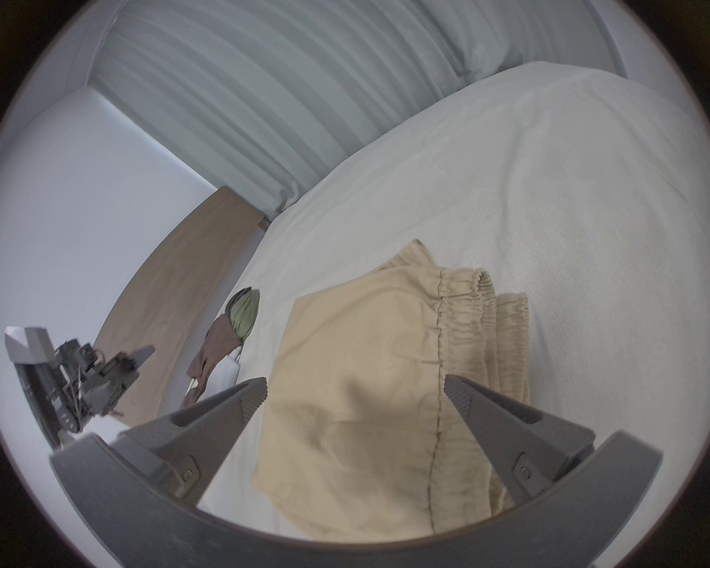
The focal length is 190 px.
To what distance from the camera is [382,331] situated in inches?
6.38

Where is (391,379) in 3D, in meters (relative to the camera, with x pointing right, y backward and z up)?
(0.028, -0.138, -0.073)

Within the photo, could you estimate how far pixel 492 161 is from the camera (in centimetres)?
20.8

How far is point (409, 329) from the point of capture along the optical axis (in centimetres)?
14.8

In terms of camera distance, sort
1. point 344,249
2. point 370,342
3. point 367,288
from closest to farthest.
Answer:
point 370,342 < point 367,288 < point 344,249

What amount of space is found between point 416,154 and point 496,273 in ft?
1.286

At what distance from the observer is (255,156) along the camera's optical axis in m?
0.998

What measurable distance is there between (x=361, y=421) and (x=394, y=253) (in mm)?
187

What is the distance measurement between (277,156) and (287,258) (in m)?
0.894

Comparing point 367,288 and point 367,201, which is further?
point 367,201

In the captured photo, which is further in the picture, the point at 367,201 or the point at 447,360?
the point at 367,201

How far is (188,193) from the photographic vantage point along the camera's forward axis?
3.149 ft

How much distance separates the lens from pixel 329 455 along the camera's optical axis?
0.385 feet

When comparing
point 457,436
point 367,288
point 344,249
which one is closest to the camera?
point 457,436

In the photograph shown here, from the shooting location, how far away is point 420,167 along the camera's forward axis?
33.5 cm

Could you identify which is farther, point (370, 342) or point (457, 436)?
point (370, 342)

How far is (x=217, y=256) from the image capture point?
97.7 cm

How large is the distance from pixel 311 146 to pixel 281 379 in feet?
3.896

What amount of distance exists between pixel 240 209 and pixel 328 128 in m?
0.800

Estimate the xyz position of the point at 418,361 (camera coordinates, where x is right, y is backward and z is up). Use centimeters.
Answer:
(4.7, -13.0, -5.6)

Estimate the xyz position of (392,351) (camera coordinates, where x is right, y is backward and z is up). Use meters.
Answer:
(0.031, -0.147, -0.053)

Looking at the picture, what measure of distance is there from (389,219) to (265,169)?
46.77 inches

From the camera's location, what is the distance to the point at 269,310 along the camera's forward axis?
43.4 centimetres
